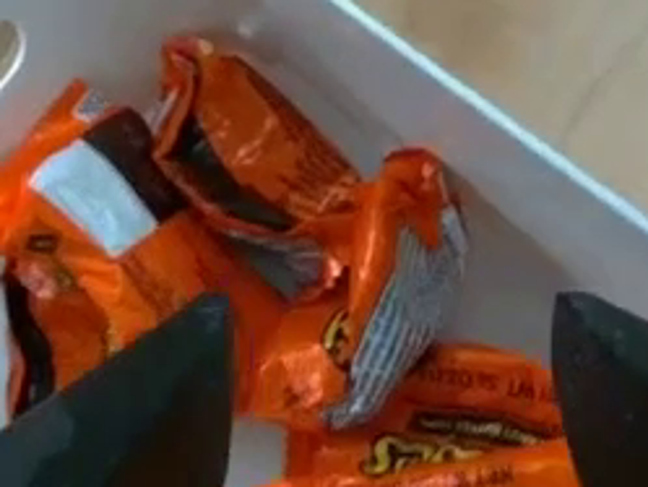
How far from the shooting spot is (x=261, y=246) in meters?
0.186

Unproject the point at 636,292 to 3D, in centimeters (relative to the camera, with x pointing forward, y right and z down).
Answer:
(15.5, 5.7, 0.9)

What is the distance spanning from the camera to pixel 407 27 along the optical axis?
0.212m

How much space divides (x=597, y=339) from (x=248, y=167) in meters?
0.116

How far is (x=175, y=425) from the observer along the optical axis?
0.077 metres

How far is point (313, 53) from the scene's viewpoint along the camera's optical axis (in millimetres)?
182

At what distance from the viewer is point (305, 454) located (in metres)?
0.174

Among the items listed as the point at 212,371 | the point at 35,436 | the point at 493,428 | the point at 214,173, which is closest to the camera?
the point at 35,436

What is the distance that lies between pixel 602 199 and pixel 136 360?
6.7 centimetres

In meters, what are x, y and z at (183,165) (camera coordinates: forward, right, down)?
(0.188, -0.031, -0.018)

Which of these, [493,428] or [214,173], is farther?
[214,173]

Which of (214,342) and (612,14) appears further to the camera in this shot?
(612,14)

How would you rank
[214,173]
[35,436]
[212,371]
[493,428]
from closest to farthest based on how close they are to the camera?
1. [35,436]
2. [212,371]
3. [493,428]
4. [214,173]

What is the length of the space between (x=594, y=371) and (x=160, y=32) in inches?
5.53

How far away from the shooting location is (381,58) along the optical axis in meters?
0.137

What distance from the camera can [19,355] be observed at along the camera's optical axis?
0.198 metres

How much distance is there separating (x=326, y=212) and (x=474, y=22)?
68 millimetres

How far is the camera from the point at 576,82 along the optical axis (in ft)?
0.656

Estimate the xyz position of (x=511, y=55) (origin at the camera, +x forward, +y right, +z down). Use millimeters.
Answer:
(204, 46, -46)

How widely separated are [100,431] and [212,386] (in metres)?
0.021

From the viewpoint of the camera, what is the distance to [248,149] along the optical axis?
19.6 cm

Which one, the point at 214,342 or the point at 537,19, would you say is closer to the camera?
the point at 214,342

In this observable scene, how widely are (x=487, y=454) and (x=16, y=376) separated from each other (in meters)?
0.110
